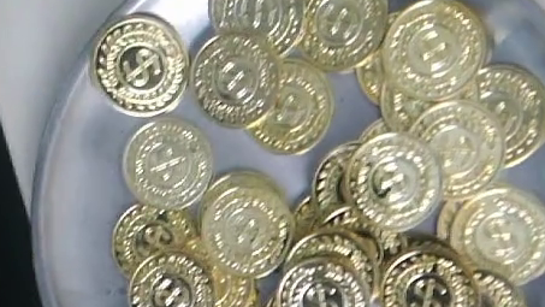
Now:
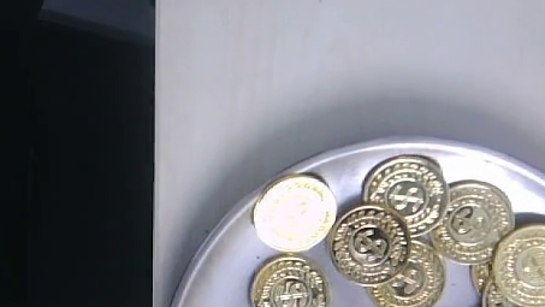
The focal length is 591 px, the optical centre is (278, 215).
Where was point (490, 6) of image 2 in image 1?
out of view
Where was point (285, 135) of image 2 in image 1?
out of view
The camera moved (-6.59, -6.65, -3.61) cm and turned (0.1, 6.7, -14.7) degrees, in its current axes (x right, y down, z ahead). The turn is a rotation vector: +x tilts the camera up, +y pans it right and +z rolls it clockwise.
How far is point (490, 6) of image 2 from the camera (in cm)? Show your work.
Same point in image 1: out of view, so can't triangulate
Estimated depth ≈ 24.5 cm
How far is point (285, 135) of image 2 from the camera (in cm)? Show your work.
Same point in image 1: out of view, so can't triangulate
Estimated depth ≈ 24.9 cm
